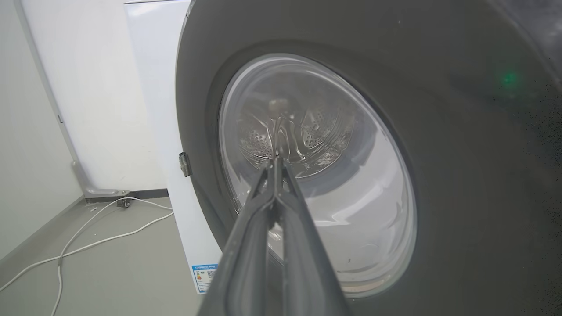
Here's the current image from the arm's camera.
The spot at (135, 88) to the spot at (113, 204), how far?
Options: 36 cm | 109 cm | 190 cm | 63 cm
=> 63 cm
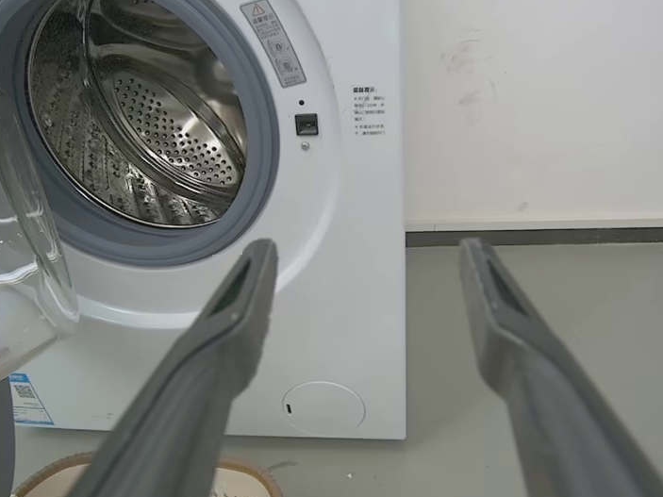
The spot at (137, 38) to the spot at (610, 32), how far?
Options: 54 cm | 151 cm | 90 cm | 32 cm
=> 90 cm
